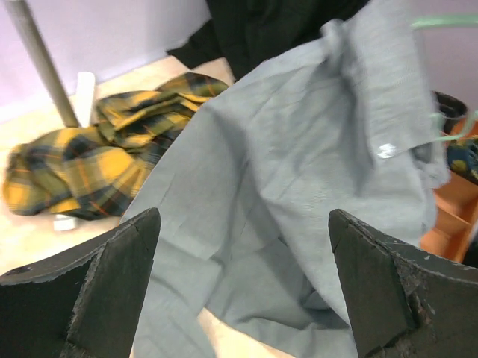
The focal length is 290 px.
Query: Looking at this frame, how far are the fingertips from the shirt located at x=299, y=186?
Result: 9.8 cm
